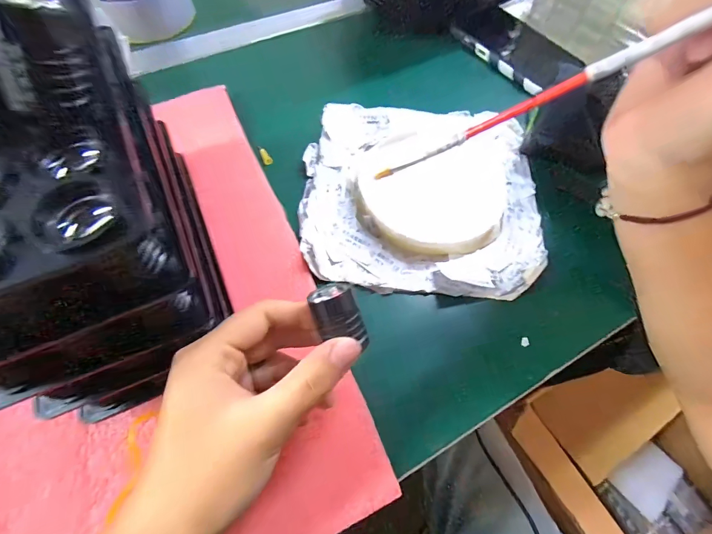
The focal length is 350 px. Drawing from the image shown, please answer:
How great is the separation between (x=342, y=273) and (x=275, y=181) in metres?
0.271

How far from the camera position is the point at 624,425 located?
611mm

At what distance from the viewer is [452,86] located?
0.438 metres

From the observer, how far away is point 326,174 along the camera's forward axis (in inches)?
12.08

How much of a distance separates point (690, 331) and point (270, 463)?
0.906 feet

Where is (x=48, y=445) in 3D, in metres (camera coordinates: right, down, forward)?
(-0.177, 0.103, 0.199)

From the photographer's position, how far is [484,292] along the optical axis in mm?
260

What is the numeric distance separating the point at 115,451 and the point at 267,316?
0.410ft

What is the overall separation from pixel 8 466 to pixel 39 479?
0.068 feet

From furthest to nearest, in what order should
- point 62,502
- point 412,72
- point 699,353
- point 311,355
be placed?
point 412,72 → point 699,353 → point 62,502 → point 311,355

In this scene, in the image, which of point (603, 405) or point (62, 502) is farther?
point (603, 405)

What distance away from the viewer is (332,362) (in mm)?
156

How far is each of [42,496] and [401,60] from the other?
52.2 centimetres

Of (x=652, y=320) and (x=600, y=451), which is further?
(x=600, y=451)

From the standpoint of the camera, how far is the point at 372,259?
0.888 ft

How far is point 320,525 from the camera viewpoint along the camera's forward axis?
0.186 m

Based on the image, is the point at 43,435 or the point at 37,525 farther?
the point at 43,435

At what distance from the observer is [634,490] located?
0.757 meters

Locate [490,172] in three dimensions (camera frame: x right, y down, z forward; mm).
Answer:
(123, -87, 316)

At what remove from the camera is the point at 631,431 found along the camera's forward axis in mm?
605

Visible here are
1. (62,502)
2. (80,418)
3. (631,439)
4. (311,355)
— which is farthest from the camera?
(631,439)

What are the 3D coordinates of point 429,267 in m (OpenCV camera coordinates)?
(0.057, 0.001, 0.269)

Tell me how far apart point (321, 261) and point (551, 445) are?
0.626 metres
